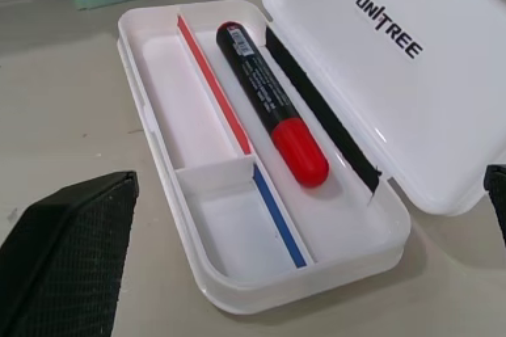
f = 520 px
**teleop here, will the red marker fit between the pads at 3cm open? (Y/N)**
Y.

